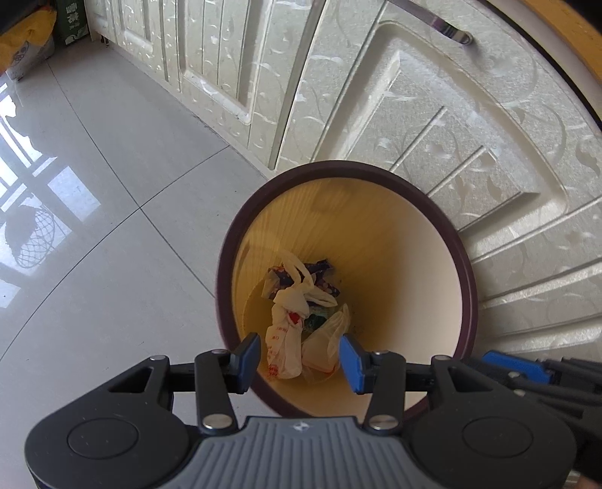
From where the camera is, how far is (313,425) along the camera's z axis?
61 mm

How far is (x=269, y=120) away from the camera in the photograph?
0.36m

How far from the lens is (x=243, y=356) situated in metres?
0.11

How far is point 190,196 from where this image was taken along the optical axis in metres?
0.48

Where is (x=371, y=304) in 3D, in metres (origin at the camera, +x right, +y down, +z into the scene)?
(0.109, 0.046, 0.418)

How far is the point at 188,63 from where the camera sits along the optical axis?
0.37 m

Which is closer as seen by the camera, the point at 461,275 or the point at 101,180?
the point at 461,275

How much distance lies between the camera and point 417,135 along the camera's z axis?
0.23 meters

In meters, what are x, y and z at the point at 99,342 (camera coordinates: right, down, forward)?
(-0.341, 0.116, 0.378)

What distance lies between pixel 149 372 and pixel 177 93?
2.125 feet

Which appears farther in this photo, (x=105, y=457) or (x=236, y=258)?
(x=236, y=258)

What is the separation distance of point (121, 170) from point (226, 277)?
463mm

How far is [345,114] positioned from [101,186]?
1.612 feet

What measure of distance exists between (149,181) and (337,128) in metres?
0.39

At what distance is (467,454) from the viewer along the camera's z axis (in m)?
0.04

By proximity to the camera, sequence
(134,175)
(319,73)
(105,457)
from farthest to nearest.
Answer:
(134,175)
(319,73)
(105,457)

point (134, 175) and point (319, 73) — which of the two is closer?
point (319, 73)

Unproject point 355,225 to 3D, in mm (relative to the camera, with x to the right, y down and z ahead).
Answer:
(68, -61, 338)

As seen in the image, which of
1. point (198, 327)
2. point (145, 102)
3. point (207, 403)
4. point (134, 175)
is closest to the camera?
point (207, 403)

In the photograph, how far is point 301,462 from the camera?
4.9 centimetres

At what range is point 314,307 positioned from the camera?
0.41m

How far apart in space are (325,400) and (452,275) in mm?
200

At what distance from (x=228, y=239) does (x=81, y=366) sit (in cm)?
39.8
